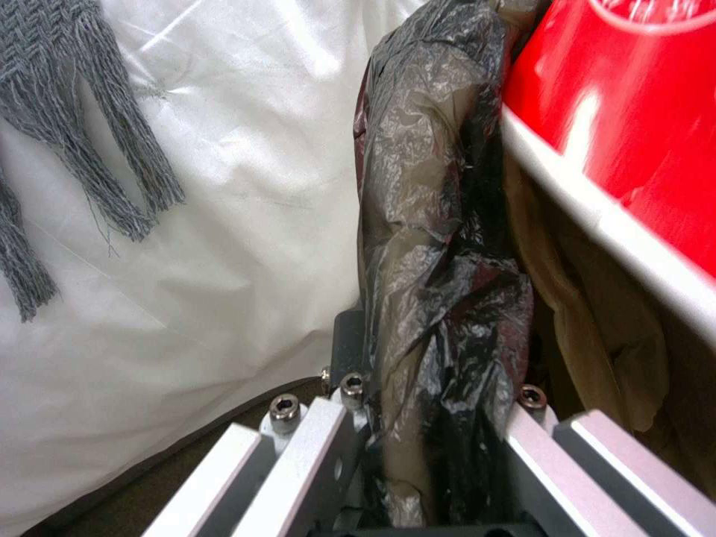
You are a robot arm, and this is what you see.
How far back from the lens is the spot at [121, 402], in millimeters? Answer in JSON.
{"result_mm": 296}
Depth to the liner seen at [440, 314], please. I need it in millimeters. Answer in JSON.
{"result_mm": 91}
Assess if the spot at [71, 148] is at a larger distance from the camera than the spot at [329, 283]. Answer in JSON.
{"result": false}
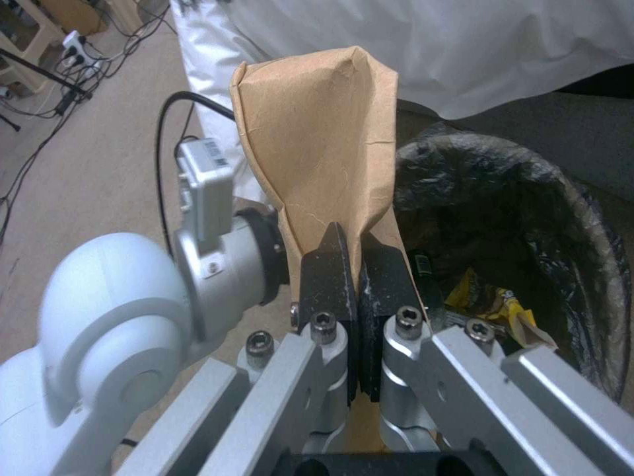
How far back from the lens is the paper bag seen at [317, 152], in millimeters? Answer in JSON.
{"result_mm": 144}
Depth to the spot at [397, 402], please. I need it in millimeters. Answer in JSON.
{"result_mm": 93}
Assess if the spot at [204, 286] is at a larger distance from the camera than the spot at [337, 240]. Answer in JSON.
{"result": true}
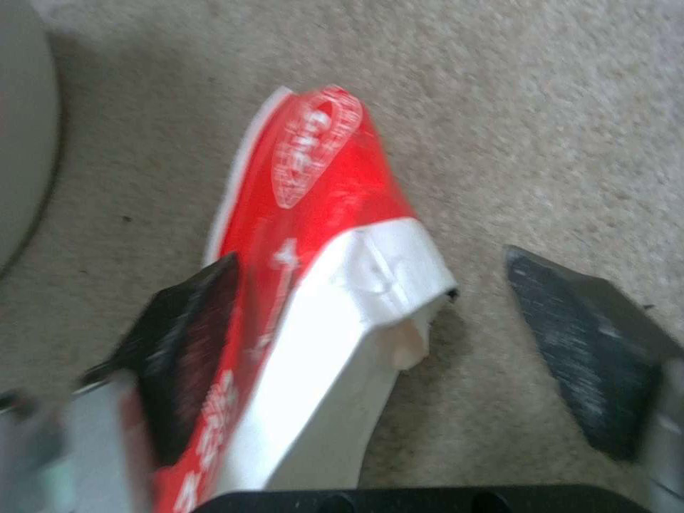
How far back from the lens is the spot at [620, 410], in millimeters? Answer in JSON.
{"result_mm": 81}
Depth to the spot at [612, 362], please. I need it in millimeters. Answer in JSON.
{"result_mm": 82}
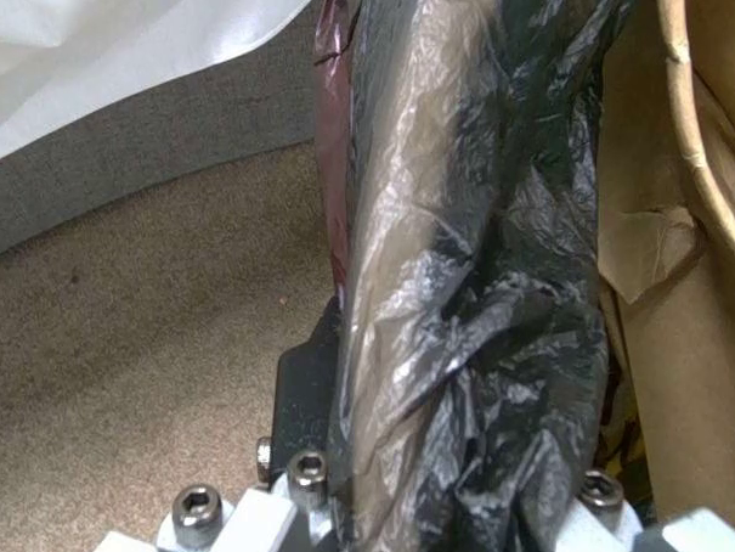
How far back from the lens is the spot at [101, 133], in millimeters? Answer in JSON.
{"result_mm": 460}
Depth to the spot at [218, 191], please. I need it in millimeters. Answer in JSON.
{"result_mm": 520}
